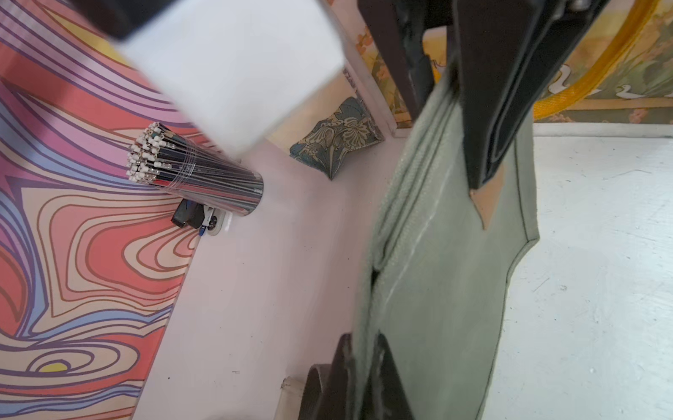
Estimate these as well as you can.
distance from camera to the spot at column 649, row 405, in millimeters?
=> 223
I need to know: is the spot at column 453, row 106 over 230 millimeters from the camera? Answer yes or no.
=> No.
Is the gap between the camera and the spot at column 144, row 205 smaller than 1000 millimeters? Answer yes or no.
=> Yes.
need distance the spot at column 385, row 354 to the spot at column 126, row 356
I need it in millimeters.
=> 666
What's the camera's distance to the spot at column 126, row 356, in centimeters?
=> 57.4
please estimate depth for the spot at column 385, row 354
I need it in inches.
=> 3.3
